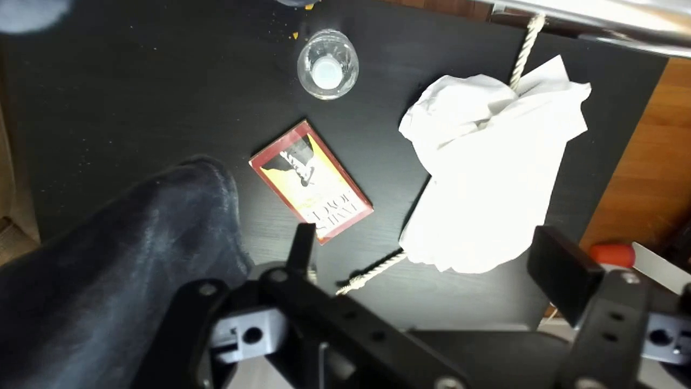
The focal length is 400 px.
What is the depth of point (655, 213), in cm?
125.8
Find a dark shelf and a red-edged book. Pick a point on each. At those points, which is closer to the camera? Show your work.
Dark shelf: pixel (177, 97), depth ≈ 57.6 cm
Red-edged book: pixel (312, 184), depth ≈ 63.7 cm
Depths: 57.6 < 63.7
Closer: dark shelf
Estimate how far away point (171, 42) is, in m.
0.544
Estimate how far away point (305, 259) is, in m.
0.130
